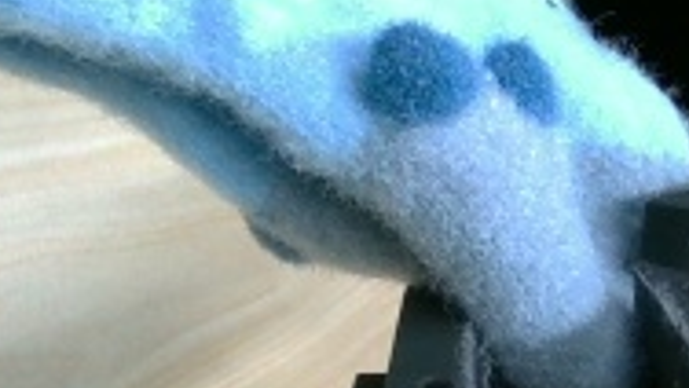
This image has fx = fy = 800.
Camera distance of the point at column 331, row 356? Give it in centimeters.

26.9

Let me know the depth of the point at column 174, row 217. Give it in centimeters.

25.8

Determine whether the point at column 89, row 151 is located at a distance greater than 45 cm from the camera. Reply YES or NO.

NO.

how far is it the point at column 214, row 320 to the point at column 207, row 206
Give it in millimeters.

40

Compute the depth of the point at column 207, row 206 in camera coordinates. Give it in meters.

0.268

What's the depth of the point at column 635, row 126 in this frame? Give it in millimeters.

102

